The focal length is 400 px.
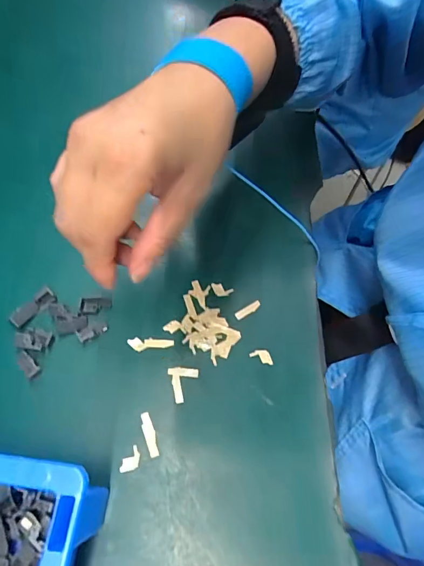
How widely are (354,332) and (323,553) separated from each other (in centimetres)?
15.6

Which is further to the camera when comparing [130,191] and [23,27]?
[23,27]

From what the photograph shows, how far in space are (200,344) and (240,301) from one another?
47 millimetres

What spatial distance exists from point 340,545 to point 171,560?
10.6cm

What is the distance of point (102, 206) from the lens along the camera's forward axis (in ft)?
0.58

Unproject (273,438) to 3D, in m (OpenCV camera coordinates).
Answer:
(0.043, 0.108, 0.276)

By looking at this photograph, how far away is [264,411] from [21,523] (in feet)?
0.53

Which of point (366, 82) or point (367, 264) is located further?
point (367, 264)

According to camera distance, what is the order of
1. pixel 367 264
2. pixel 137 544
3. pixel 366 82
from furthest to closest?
pixel 367 264, pixel 366 82, pixel 137 544

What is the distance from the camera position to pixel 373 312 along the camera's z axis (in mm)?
316

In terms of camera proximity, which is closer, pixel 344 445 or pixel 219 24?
pixel 219 24

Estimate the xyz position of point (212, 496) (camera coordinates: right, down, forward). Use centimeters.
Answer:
(0.0, 14.0, 26.0)

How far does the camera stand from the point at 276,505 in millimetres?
260

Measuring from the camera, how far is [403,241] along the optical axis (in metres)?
0.25

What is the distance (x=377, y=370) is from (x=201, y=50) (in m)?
0.27

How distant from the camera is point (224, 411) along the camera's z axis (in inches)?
11.10

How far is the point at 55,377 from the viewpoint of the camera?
30.5 centimetres

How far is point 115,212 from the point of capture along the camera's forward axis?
178mm

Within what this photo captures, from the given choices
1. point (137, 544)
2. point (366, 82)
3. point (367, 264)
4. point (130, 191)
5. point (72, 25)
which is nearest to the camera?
point (130, 191)

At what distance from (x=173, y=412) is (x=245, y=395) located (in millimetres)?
53

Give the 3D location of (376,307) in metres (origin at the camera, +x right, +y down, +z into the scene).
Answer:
(0.132, 0.020, 0.318)

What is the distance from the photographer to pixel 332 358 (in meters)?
0.35

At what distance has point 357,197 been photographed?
34.39 inches
